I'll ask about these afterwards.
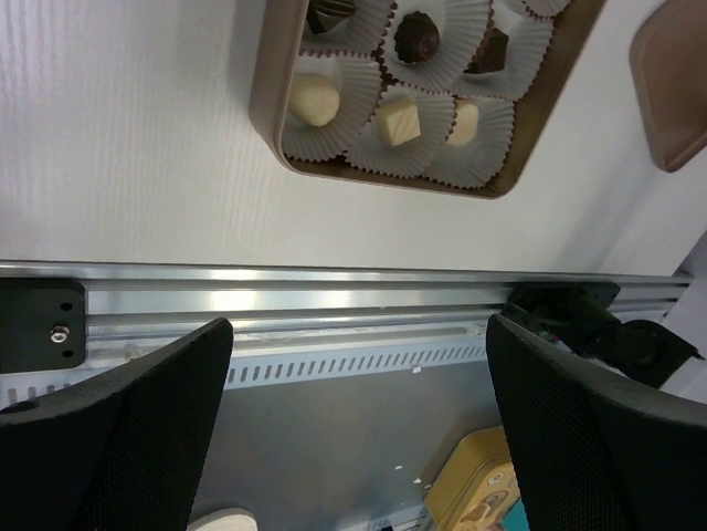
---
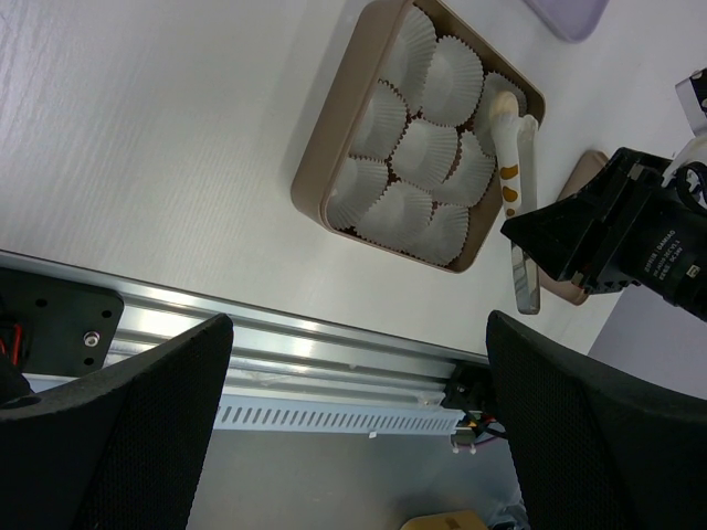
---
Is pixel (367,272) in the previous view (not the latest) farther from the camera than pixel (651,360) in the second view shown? no
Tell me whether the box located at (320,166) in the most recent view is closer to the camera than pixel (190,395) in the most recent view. no
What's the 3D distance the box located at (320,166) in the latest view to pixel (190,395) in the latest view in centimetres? approximately 24.0 centimetres
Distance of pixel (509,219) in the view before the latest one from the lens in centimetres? approximately 41.9 centimetres
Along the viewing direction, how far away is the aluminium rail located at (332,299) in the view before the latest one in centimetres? approximately 37.8 centimetres
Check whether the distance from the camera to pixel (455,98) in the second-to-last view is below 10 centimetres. no
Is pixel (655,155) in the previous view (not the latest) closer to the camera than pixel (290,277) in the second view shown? no
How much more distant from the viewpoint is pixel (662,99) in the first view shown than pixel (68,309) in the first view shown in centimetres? approximately 13.3 centimetres
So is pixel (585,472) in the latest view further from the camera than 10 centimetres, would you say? no
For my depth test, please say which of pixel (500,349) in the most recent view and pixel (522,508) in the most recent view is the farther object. pixel (522,508) in the most recent view
